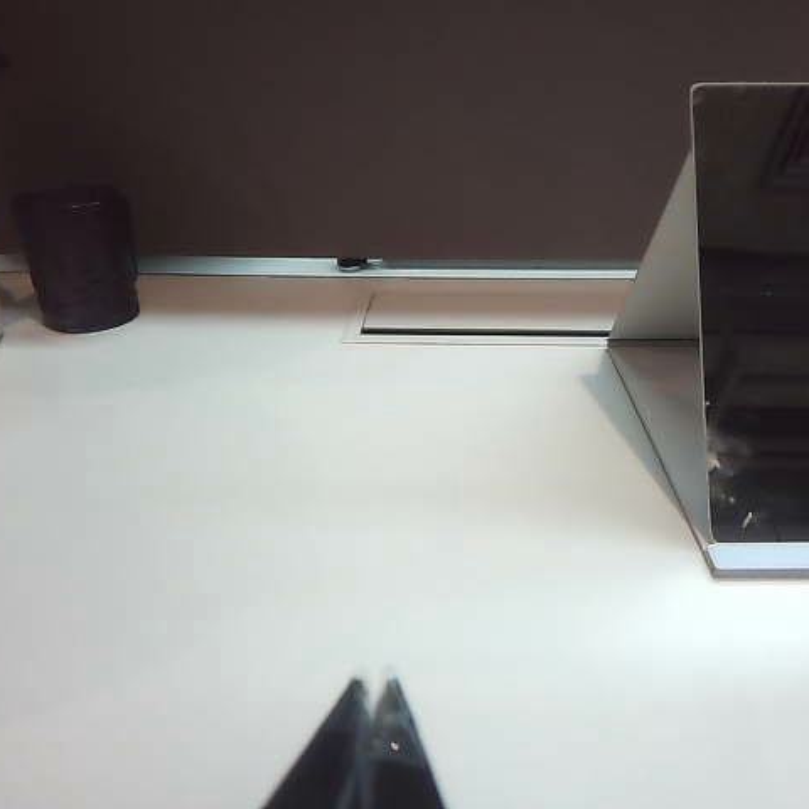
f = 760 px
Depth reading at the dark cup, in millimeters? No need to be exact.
In this image, the depth of the dark cup is roughly 589 mm.
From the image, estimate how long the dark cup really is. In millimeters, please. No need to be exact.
The object referred to as the dark cup is roughly 118 mm long.
